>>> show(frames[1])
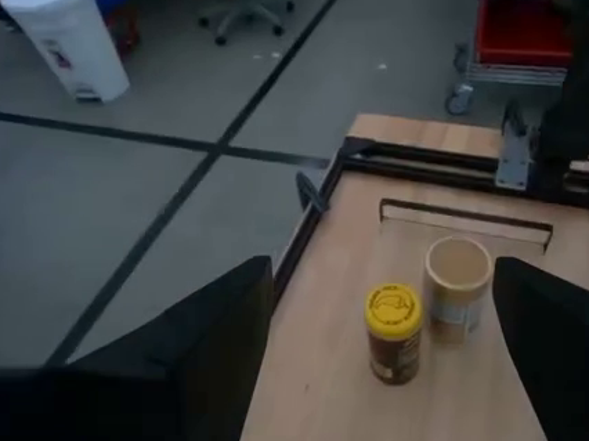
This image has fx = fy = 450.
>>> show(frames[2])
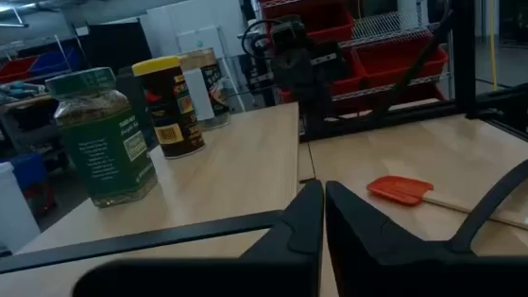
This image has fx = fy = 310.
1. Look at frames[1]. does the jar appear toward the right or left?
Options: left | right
right
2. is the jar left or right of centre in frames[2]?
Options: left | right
left
